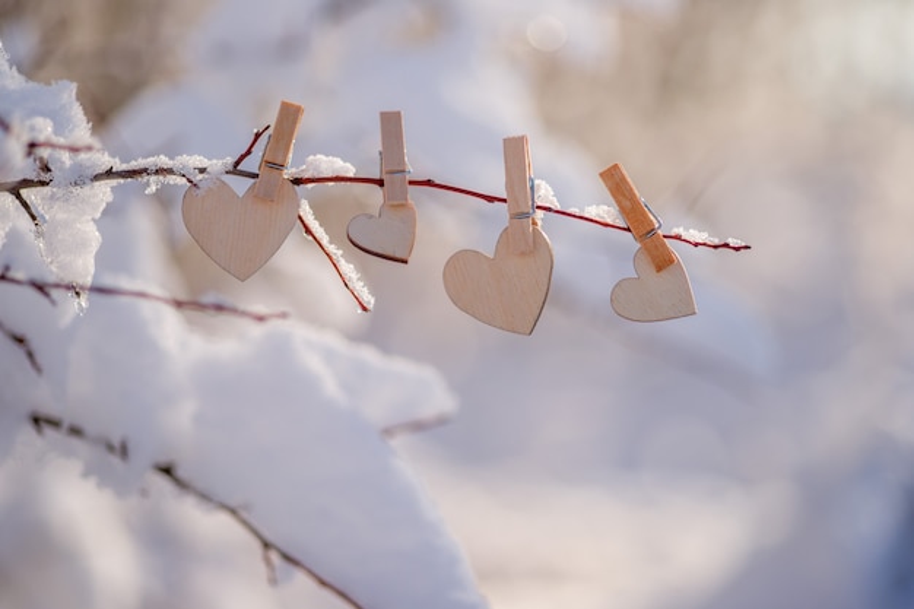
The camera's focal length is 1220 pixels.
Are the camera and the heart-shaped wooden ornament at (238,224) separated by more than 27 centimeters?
yes
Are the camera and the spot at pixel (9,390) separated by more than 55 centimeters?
no
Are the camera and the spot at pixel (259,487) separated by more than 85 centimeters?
no
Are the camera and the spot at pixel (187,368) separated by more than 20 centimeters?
yes
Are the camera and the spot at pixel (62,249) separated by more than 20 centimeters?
yes
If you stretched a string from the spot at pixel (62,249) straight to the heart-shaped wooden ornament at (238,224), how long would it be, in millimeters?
53 millimeters
